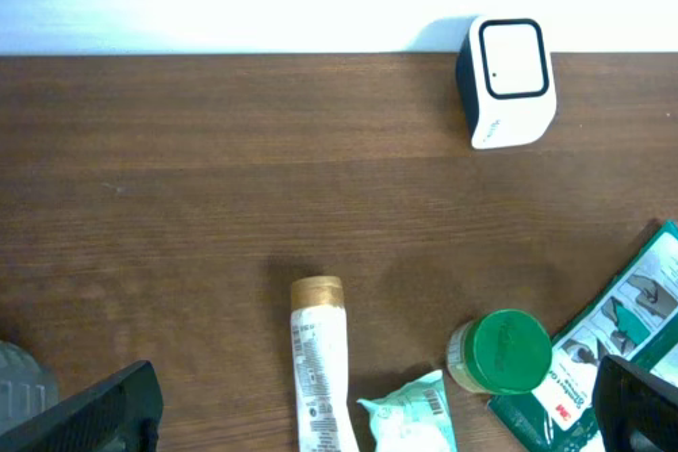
(1) Which way across the photo must the tube at (326, 436) be dragged so that it reaches the small white box at (504, 58)? Answer right or left.
Solution: Right
(2) How far should the small white box at (504, 58) move left/right, up/down and forward/back, in the camera's frame, to reach where the packet at (410, 416) is? Report lengths in centimeters.
Solution: 10.5 centimeters to the left, 33.6 centimeters down, 9.5 centimeters back
(3) Is the measured width of the small white box at (504, 58) below 7 centimeters? Return a boolean.
Solution: False
(4) Moving the tube at (326, 436) toward the small white box at (504, 58): up or down, as seen in the picture?
Solution: Up
